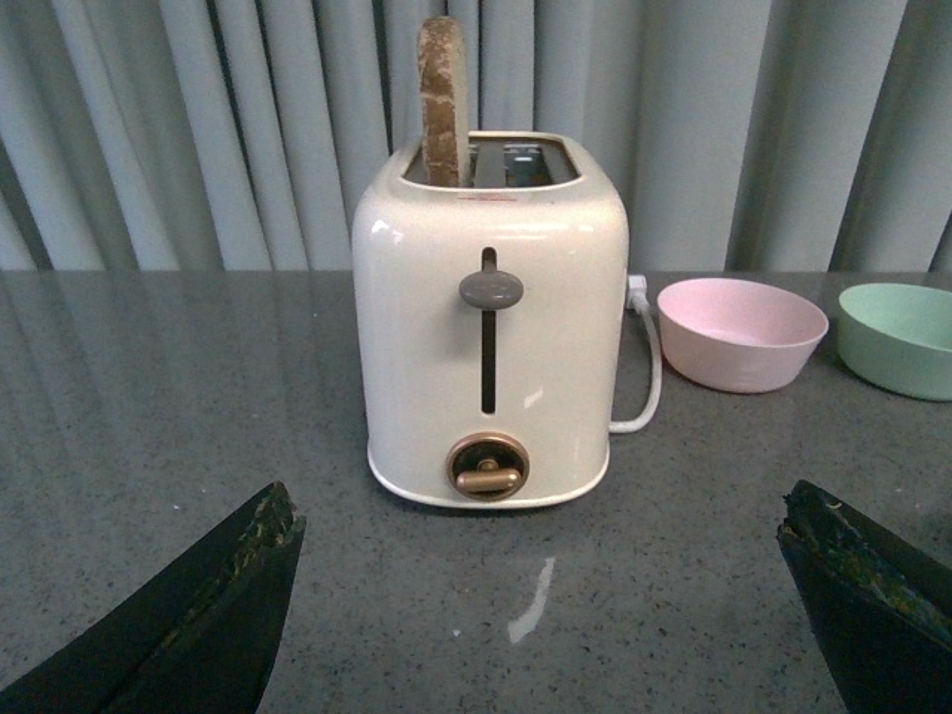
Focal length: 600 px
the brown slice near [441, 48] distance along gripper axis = 239 mm
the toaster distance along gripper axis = 125 mm
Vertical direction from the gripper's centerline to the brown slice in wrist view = up
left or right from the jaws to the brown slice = left
